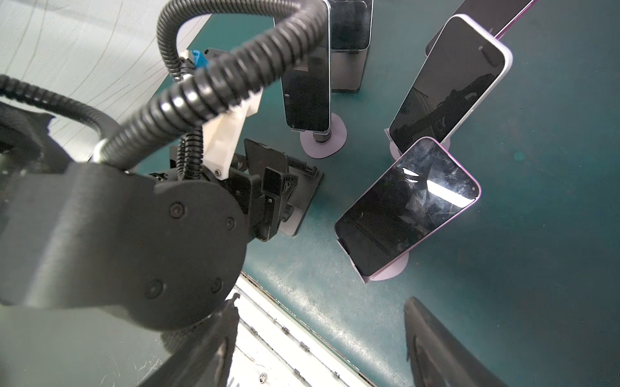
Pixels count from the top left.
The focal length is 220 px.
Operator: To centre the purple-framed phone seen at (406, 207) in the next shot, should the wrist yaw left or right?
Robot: Right
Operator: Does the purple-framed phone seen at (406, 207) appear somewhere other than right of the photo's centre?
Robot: No
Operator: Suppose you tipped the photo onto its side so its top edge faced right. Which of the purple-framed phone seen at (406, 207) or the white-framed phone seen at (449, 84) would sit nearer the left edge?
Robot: The purple-framed phone
